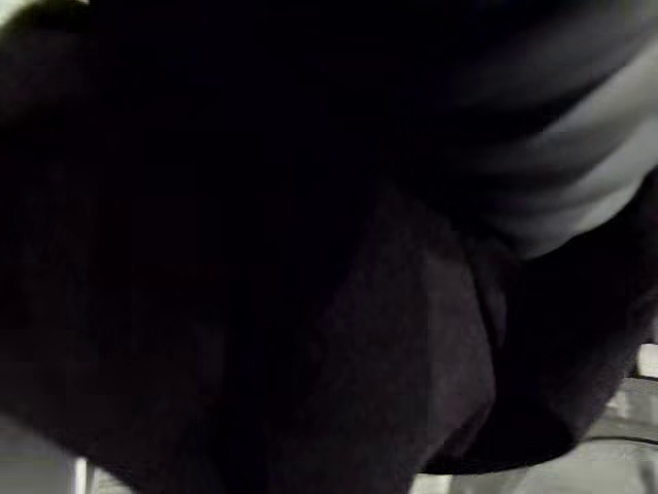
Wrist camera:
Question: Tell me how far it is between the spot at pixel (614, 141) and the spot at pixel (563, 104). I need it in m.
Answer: 0.020 metres

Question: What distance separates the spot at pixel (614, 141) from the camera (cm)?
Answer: 7.3 centimetres

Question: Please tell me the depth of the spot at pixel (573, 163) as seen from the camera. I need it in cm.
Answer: 7.4 centimetres

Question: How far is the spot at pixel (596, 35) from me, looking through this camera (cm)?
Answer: 5.5 centimetres

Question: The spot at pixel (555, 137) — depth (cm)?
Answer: 7.0 centimetres

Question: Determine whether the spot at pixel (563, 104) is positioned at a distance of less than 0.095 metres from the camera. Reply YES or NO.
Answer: YES

